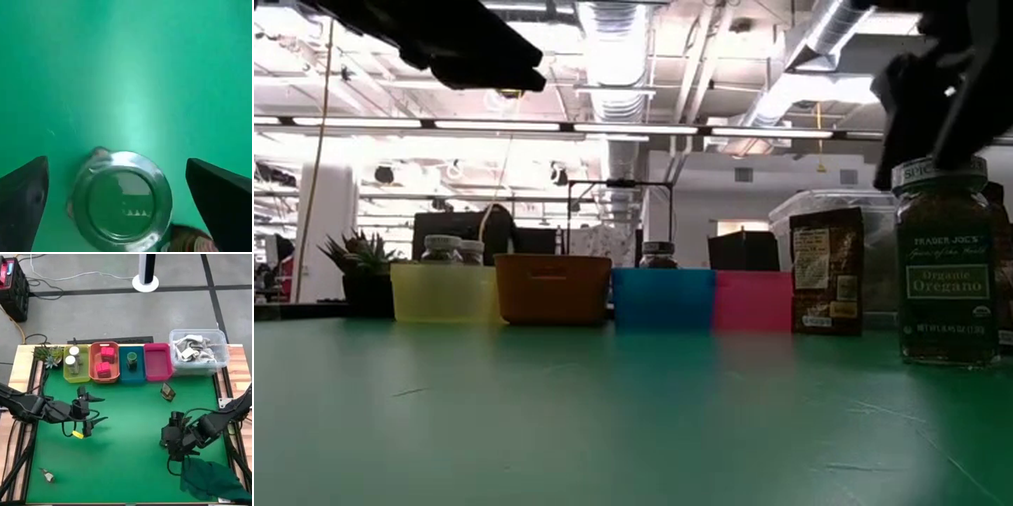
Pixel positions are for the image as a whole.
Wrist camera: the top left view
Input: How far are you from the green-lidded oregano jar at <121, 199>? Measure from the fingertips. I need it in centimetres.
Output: 1.8
